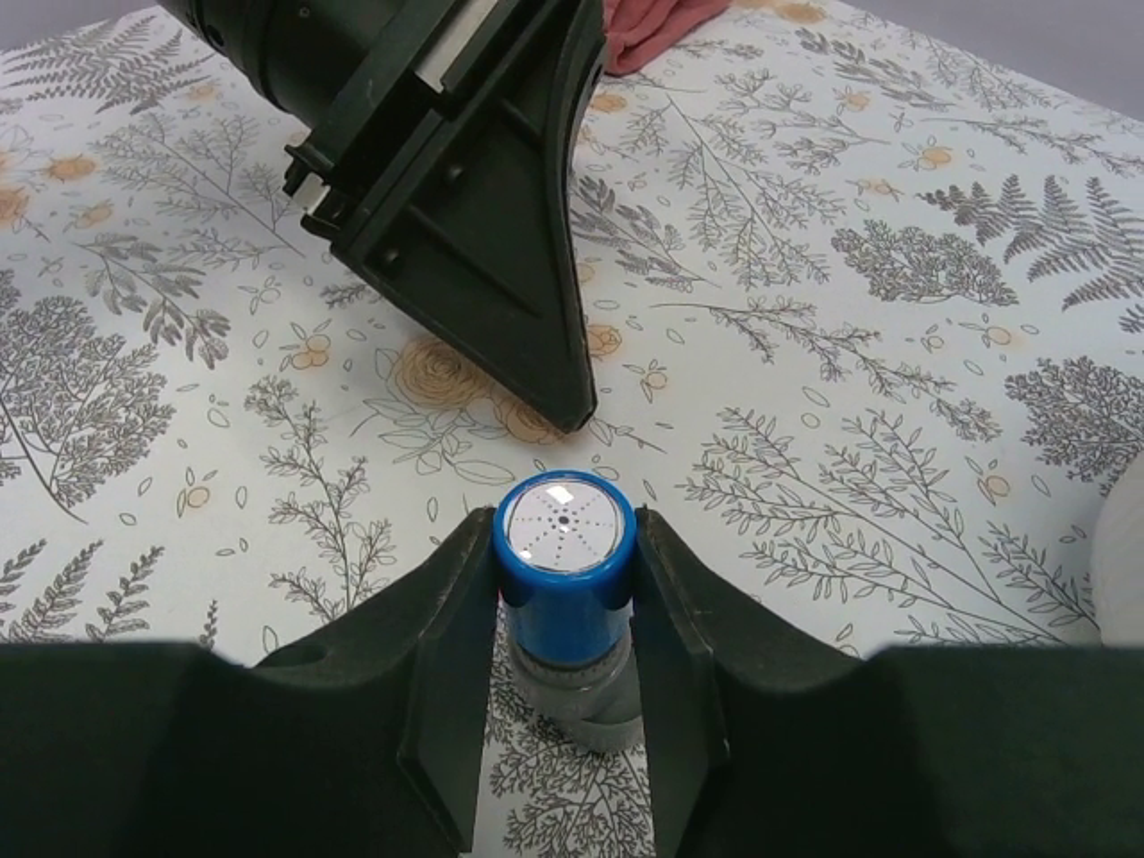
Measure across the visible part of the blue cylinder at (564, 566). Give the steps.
Real span ≈ 4.0 cm
Edge pixels: (564, 471), (564, 665)
Span in the image = 665 − 471 = 194 px
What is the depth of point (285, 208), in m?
0.316
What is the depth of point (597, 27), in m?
0.197
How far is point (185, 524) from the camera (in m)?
0.220
